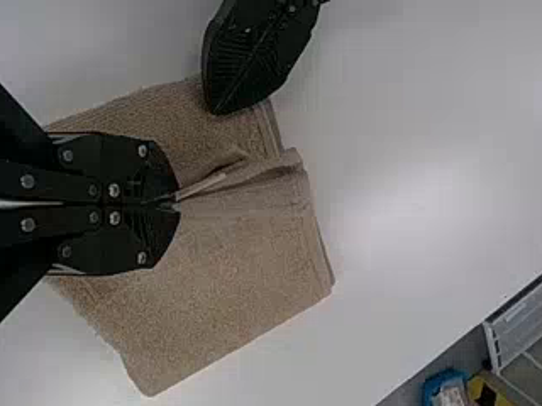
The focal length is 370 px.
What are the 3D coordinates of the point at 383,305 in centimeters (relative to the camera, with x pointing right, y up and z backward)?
(12.6, -11.5, -40.2)

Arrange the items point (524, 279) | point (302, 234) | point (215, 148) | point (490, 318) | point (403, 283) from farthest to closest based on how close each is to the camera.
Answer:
point (490, 318), point (524, 279), point (403, 283), point (302, 234), point (215, 148)

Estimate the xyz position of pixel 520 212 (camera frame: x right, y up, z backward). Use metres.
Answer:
(0.314, -0.012, -0.435)

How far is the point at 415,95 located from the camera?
334mm

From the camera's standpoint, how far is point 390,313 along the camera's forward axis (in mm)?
410

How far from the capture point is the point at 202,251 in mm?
284

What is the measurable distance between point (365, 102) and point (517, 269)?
0.342 metres

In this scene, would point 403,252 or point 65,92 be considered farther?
point 403,252

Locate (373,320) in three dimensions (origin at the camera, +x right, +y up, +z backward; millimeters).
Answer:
(115, -132, -404)

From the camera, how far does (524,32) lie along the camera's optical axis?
353mm

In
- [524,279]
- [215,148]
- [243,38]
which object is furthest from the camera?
[524,279]

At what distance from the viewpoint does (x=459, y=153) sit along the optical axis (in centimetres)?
37.3

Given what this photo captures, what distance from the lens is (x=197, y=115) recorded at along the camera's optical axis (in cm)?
26.6

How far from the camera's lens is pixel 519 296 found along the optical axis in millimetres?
1765

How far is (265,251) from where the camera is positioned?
0.989 ft

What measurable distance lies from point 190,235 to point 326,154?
0.135 m

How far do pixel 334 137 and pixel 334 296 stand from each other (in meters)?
0.164

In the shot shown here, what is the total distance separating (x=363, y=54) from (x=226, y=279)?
0.719ft

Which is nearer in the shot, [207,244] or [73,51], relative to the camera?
[73,51]

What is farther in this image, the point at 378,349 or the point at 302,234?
the point at 378,349

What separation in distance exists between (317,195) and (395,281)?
0.490 feet

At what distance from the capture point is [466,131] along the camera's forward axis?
36.7 cm

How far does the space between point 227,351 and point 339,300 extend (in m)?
0.126
